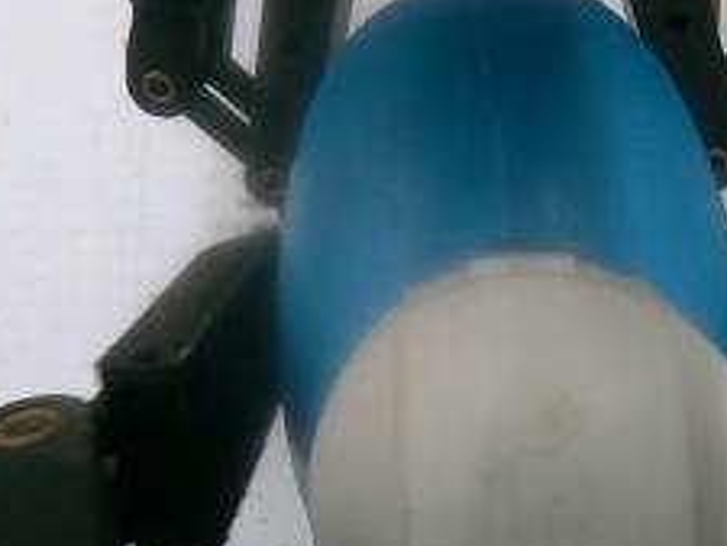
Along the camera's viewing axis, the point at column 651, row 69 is 7.3 cm out.
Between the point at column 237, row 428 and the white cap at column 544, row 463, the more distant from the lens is the point at column 237, row 428.
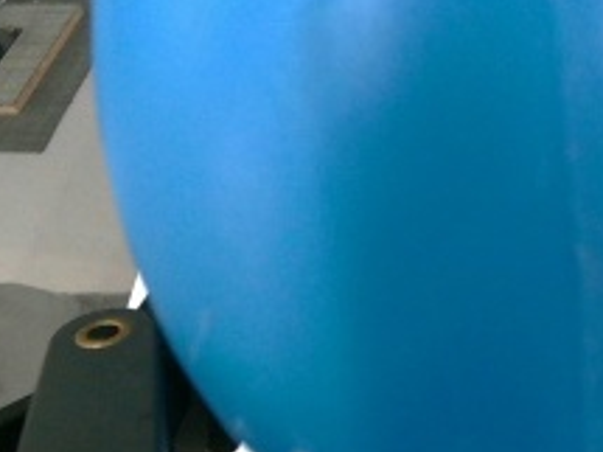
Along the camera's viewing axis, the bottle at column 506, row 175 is 4.7 cm out.
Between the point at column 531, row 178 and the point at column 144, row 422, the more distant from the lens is the point at column 144, row 422.
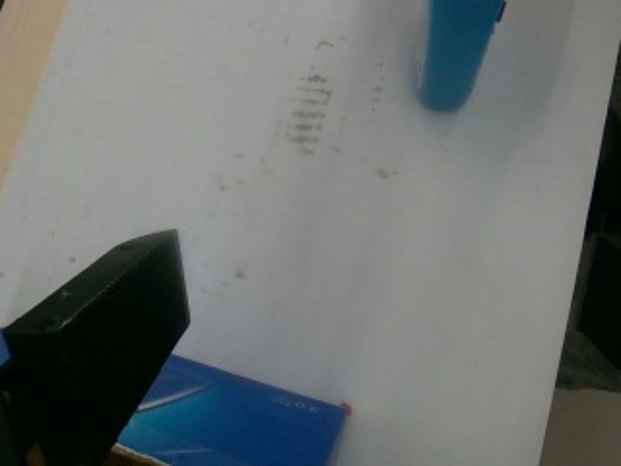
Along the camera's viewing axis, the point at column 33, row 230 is 39.7 cm out.
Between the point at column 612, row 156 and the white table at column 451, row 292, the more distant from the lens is the point at column 612, row 156.
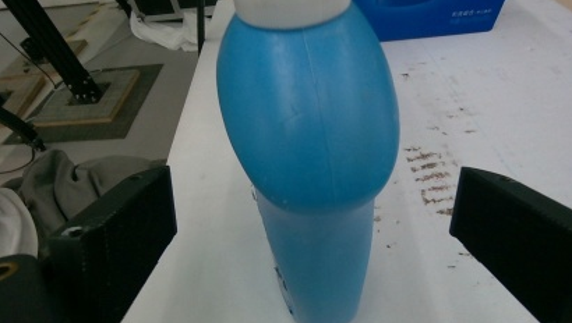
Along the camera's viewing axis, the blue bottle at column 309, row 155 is 7.4 cm out.
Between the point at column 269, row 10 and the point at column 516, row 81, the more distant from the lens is the point at column 516, row 81.
